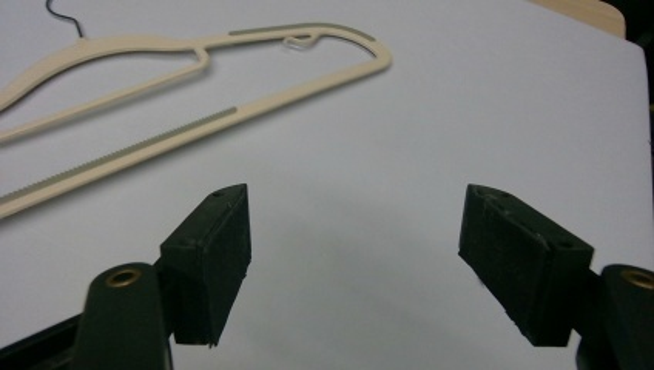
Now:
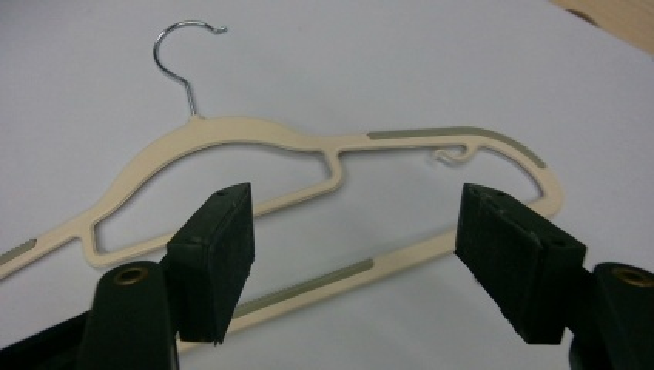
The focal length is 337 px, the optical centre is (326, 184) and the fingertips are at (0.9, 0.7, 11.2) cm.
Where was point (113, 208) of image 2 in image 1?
[7, 103]
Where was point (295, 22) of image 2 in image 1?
out of view
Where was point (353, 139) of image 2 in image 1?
[218, 37]
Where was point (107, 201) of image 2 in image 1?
[1, 98]
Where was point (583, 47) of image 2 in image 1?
out of view
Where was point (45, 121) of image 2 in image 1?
out of view
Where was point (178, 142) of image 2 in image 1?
[66, 55]
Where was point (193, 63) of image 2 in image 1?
[80, 8]
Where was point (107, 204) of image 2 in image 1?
[1, 100]
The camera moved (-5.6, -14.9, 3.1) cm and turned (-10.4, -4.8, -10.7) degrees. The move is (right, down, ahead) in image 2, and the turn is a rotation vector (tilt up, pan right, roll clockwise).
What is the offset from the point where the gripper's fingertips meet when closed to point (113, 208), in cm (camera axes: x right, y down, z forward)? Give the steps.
In image 1: (7, 103)
Lens distortion: small
Without the rotation = (7, 103) rotated by (10.4, 4.8, 10.7) degrees = (61, -14)
Shift in y = -14 - 208 = -222 px
Pixels from centre = -14 - 184 = -198 px
Depth = (focal length · move down - pixels from centre · move ahead) / shift = (337 · (-14.9) - (-198) · 3.1) / (-222) = (-5021.3 - (-613.8)) / (-222) = -4407.5 / (-222) = 19.9 cm
Right of the camera = (x - centre x) · depth / focal length = (113 - 326) · 19.9 / 337 = -12.6 cm
Down from the camera = (y - centre y) · depth / focal length = (208 - 184) · 19.9 / 337 = 1.4 cm
From the fingertips = (right, down, depth) - fingertips = (-12.6, 1.4, 19.9) - (0.9, 0.7, 11.2) = (-13.5, 0.7, 8.7) cm
Is that point where the fingertips would close? no
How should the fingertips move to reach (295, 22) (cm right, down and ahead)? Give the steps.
In image 1: out of view, so can't triangulate
Depth ≈ 24.5 cm
Right of the camera = (x - centre x) · depth / focal length = (295 - 326) · 24.5 / 337 = -2.3 cm
Down from the camera = (y - centre y) · depth / focal length = (22 - 184) · 24.5 / 337 = -11.8 cm
From the fingertips = (right, down, depth) - fingertips = (-2.3, -11.8, 24.5) - (0.9, 0.7, 11.2) = (-3.2, -12.5, 13.3) cm
Is that point where the fingertips would close? no
